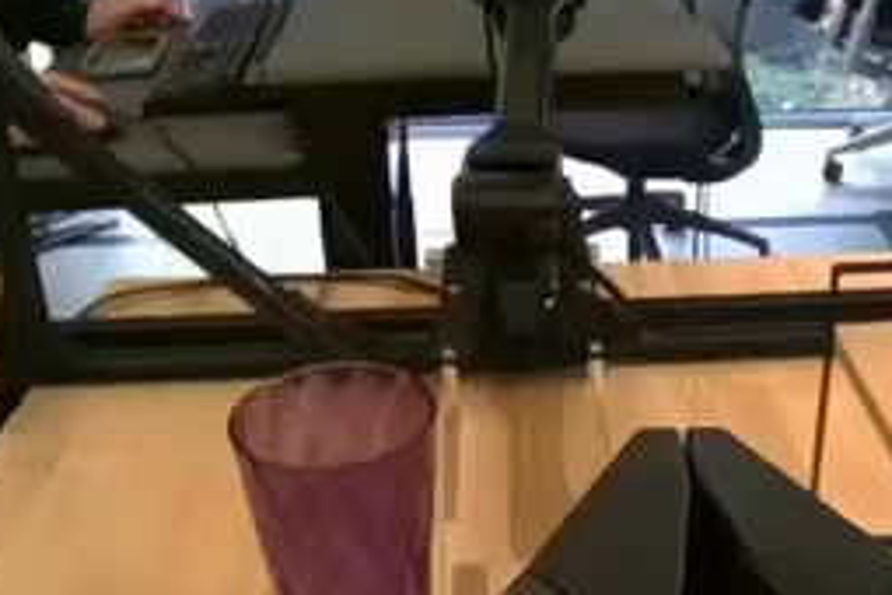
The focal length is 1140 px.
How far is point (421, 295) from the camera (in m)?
0.94
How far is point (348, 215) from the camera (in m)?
1.14
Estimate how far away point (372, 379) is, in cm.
51.8
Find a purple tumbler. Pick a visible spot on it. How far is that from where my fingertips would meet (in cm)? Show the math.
Where the fingertips would meet: pixel (695, 474), depth ≈ 10.9 cm
Purple tumbler: pixel (334, 425), depth ≈ 51.4 cm
Forward = object depth - fingertip depth = 51.4 - 10.9 = 40.5 cm
Right of the fingertips ≈ -12.5 cm
Down from the fingertips ≈ 4.7 cm
Straight-line distance = sqrt(forward^2 + right^2 + down^2) = sqrt(40.5^2 + (-12.5)^2 + 4.7^2) = 42.6 cm
